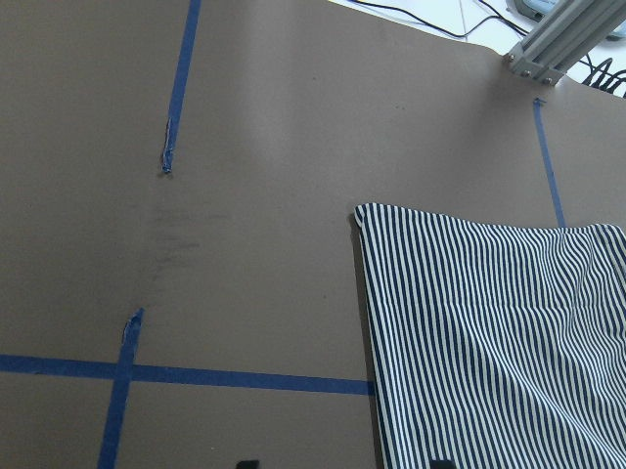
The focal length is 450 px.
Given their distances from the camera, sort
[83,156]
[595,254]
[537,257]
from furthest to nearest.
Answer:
[595,254]
[537,257]
[83,156]

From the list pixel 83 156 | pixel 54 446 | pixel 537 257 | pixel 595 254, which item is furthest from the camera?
pixel 595 254

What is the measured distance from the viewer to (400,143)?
0.447 meters

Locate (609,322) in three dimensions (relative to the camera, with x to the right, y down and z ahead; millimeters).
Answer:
(288, 83, 440)

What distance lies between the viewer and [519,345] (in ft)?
1.284

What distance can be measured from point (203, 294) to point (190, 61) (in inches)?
8.41

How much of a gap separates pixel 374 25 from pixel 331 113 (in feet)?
0.477

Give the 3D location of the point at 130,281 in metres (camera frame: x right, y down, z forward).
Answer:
(-0.125, 0.031, 0.311)

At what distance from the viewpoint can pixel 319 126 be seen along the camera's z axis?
42.1 centimetres

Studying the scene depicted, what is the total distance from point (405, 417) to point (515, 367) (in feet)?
0.379

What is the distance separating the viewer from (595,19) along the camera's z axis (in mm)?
470

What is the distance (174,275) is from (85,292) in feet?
0.189

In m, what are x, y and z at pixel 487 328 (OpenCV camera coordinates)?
(0.148, 0.078, 0.388)

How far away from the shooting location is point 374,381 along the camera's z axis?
0.340 m

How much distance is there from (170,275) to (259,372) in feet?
0.305

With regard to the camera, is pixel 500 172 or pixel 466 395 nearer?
pixel 466 395

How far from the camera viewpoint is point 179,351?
304 millimetres

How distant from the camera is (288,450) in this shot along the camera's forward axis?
11.88 inches

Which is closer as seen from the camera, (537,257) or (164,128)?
(164,128)

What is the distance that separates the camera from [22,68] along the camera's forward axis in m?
0.346

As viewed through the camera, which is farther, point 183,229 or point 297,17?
point 297,17

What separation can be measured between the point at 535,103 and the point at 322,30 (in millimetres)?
272

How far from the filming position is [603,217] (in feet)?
1.655
